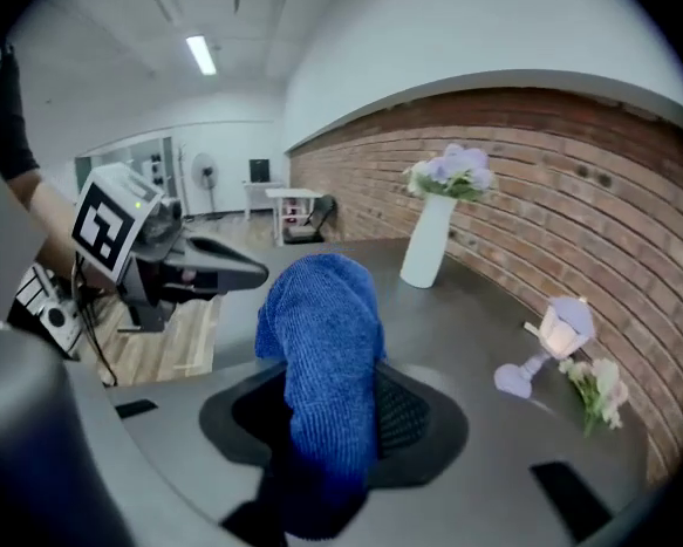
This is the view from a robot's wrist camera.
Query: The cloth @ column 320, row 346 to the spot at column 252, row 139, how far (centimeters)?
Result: 454.5
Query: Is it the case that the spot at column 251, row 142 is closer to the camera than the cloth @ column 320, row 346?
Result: no
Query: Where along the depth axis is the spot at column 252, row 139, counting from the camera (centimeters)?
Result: 300.4
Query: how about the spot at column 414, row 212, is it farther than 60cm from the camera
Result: yes
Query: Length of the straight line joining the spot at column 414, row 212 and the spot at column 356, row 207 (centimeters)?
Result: 56.6
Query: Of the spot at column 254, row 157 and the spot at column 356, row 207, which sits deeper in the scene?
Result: spot at column 254, row 157
